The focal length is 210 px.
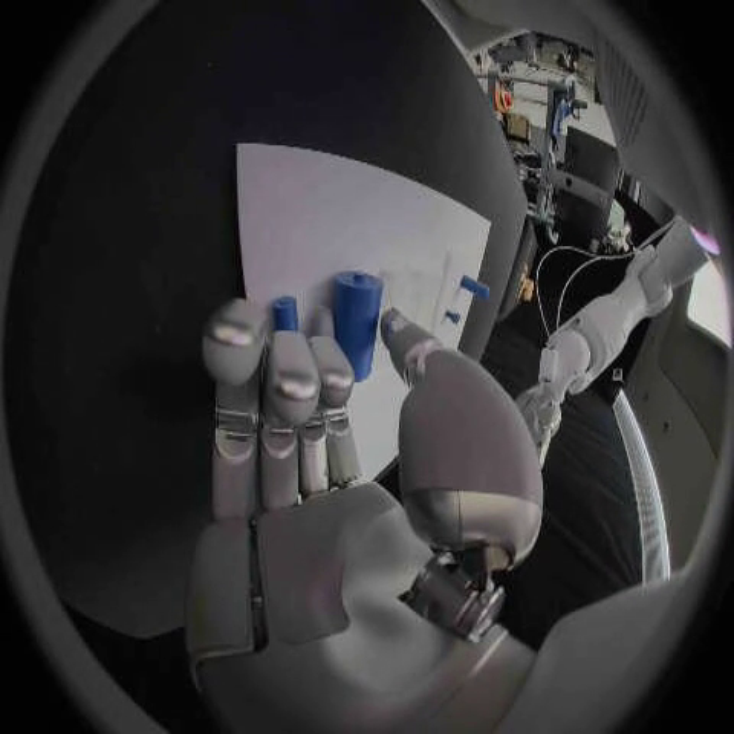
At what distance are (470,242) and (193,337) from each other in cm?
32.3

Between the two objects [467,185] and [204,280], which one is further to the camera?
[467,185]

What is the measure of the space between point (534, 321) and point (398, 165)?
126.19 inches

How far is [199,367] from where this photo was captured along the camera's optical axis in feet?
0.328

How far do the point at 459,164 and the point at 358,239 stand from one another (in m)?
0.162

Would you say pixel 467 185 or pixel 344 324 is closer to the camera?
pixel 344 324

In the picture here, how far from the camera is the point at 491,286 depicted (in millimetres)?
439

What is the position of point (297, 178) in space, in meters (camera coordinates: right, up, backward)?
(-0.034, 0.081, -0.090)

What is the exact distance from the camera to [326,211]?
0.110m

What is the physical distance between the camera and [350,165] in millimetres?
105

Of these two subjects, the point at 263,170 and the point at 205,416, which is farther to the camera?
the point at 205,416

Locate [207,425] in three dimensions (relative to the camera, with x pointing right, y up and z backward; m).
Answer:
(-0.106, -0.033, -0.116)

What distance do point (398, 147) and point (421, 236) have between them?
0.232ft

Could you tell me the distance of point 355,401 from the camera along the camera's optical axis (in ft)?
0.690

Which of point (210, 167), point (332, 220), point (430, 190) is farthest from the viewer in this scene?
point (430, 190)

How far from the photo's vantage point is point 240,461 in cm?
7.1

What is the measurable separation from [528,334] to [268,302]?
129.14 inches

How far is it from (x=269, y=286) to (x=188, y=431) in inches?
3.79

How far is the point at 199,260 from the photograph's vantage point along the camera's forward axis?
79 millimetres

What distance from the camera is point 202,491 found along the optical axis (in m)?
0.129

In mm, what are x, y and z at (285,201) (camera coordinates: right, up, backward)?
(-41, 71, -92)

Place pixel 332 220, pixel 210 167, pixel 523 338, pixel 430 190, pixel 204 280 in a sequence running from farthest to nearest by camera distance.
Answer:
1. pixel 523 338
2. pixel 430 190
3. pixel 332 220
4. pixel 204 280
5. pixel 210 167

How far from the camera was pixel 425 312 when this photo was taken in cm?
23.7
